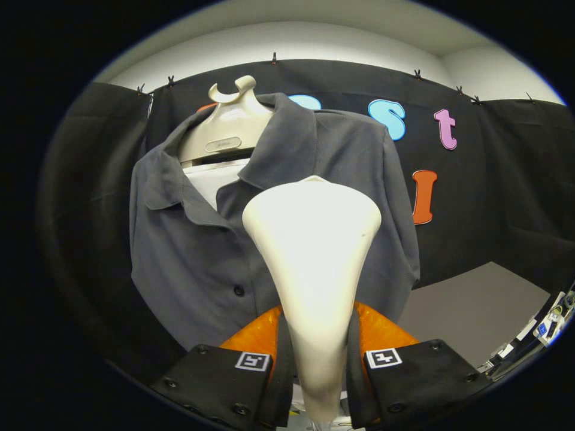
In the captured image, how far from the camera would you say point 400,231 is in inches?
7.57

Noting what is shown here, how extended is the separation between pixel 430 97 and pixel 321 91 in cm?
73.5

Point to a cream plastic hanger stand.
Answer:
[227, 123]

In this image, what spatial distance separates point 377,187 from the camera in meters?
0.194

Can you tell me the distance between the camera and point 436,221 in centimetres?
89.7

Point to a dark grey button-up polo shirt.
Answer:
[193,257]

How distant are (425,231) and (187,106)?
1562mm

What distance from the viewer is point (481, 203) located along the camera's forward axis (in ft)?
2.817

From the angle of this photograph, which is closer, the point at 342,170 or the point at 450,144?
the point at 342,170

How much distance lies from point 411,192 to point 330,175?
0.900 meters

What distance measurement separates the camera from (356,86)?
0.729 meters

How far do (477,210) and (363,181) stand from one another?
143.8 cm

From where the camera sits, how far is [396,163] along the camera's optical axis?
0.192m

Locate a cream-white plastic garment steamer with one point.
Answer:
(313, 251)

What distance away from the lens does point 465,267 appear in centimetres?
96.3

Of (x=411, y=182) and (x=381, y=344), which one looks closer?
(x=381, y=344)

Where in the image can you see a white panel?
(211, 179)

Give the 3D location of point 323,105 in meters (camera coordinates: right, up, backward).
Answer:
(0.144, 0.600, -0.762)

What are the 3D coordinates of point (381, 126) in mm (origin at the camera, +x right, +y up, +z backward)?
(115, 133, -200)

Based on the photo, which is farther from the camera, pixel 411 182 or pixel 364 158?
pixel 411 182

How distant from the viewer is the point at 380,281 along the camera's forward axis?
198mm
